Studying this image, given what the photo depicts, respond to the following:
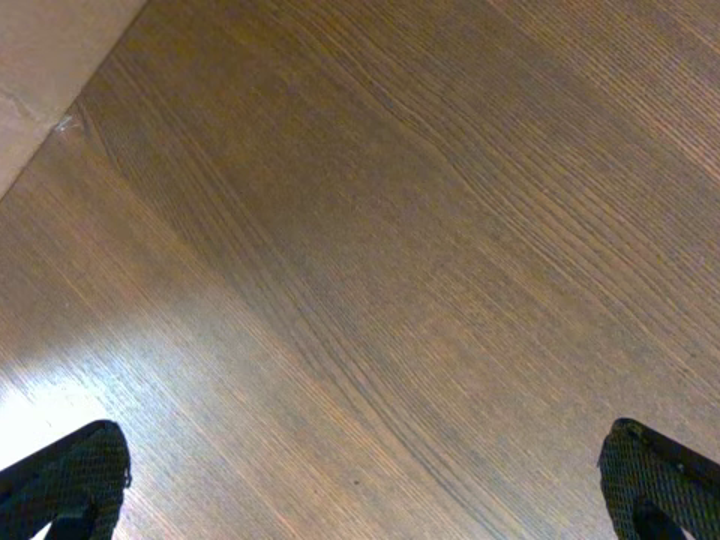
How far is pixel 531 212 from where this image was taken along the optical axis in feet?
1.072

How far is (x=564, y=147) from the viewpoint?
0.322 metres

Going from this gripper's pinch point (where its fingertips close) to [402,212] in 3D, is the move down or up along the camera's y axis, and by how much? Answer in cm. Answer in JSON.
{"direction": "up", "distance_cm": 7.5}

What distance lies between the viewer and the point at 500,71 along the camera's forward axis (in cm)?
33.2

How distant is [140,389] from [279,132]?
9.16 inches

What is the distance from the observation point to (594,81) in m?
0.318

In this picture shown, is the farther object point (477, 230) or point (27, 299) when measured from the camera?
point (27, 299)

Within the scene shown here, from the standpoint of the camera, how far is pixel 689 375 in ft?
0.995

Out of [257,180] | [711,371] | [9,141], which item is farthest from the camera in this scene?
[9,141]

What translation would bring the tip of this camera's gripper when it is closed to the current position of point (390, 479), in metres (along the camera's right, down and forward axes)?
(0.021, 0.116, 0.252)

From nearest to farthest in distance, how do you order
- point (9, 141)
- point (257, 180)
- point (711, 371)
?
point (711, 371)
point (257, 180)
point (9, 141)

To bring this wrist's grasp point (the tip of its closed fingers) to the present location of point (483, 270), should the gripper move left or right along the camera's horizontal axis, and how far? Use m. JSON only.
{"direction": "right", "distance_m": 0.084}

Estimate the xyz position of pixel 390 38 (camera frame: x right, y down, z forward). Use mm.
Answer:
(22, -167, 350)

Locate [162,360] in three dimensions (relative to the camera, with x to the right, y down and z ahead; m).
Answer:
(-0.157, 0.072, 0.391)

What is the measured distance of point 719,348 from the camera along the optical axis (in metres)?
0.300

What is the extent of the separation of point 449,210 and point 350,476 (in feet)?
0.671

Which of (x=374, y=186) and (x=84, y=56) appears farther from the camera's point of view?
(x=84, y=56)

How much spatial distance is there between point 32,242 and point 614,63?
47.5 cm

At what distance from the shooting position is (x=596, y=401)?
316mm

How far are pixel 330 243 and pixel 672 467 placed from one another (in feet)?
0.979

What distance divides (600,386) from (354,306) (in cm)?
17.4

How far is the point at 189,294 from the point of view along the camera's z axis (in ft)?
1.264

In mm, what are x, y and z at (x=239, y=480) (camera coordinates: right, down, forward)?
(-93, 162, 374)

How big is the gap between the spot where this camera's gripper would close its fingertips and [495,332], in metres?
0.253

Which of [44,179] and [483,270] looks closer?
[483,270]

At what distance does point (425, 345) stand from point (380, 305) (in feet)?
0.140

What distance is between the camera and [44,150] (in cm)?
42.0
